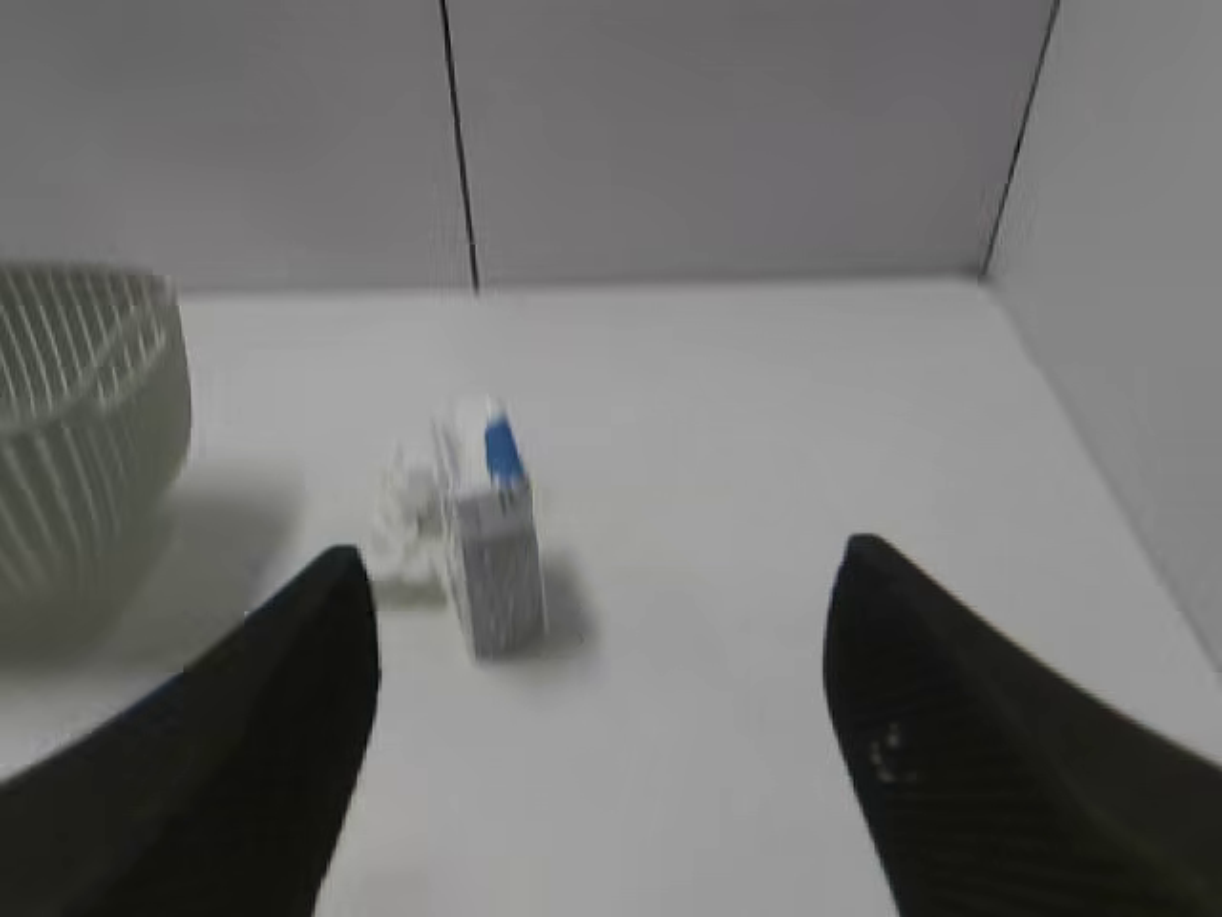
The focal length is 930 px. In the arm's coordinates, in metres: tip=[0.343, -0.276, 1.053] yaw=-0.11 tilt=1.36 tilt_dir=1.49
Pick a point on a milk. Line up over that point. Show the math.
Milk: pixel (495, 547)
Spot straight below the gripper: below the image
Offset right in the image ~ -0.070 m
Offset up in the image ~ 0.218 m
Image right, in the arm's axes = (cos(yaw), sin(yaw)) = (cos(-0.11), sin(-0.11)) = (0.994, -0.110)
Image up, in the arm's axes = (-sin(yaw), cos(yaw)) = (0.110, 0.994)
Move = offset right * image right + offset up * image up = -0.070 * (0.994, -0.110) + 0.218 * (0.110, 0.994) = (-0.046, 0.224) m
Goal = tip + move = (0.343, -0.276) + (-0.046, 0.224) = (0.297, -0.052) m
Distance to move = sqrt((-0.046)**2 + 0.224**2) = 0.229 m
Already lined up (within 0.02 m)? 0.229 >= 0.02, so no
